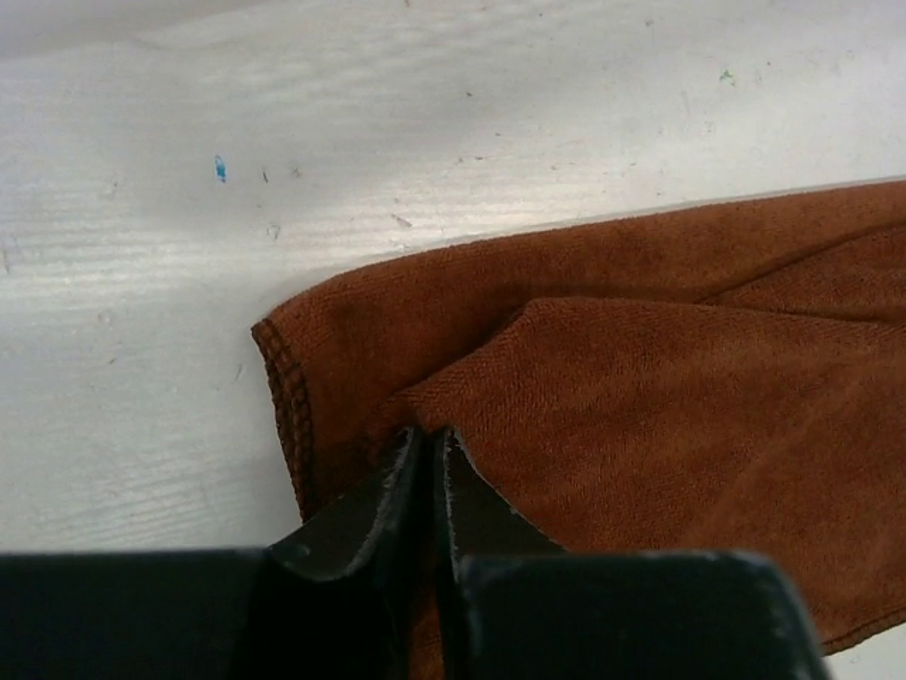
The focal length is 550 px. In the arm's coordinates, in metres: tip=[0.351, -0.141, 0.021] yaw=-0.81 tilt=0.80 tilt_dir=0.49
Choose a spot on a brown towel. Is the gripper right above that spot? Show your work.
Brown towel: pixel (681, 378)
Where the gripper would land: (423, 427)
Gap right in the image ≈ 0.078 m
Gap up in the image ≈ 0.013 m
Image right, in the arm's axes = (cos(yaw), sin(yaw)) = (cos(-0.81), sin(-0.81)) = (0.689, -0.724)
Image up, in the arm's axes = (-sin(yaw), cos(yaw)) = (0.724, 0.689)
Move = gap right * image right + gap up * image up = 0.078 * (0.689, -0.724) + 0.013 * (0.724, 0.689) = (0.063, -0.048) m
Target = tip + move = (0.351, -0.141) + (0.063, -0.048) = (0.414, -0.189) m
Length of the move = sqrt(0.063^2 + (-0.048)^2) = 0.079 m
Lined up (within 0.02 m)? 0.079 >= 0.02, so no
